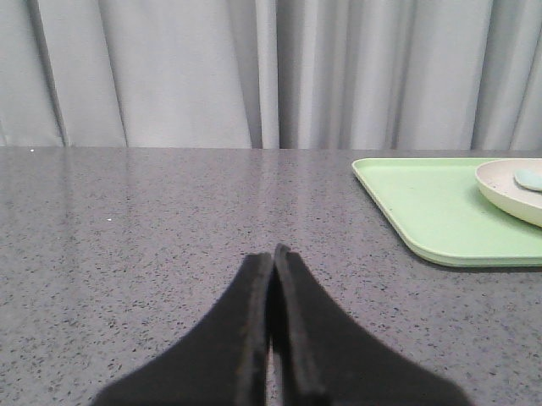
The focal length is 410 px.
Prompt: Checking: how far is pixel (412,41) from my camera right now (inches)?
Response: 24.2 in.

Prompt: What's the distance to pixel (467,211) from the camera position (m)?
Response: 0.422 m.

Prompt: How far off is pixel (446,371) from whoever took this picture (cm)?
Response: 22.0 cm.

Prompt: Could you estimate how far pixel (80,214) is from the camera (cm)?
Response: 40.7 cm.

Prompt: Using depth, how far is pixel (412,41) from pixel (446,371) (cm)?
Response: 51.2 cm.

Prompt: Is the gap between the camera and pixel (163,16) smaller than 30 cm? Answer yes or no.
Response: No.

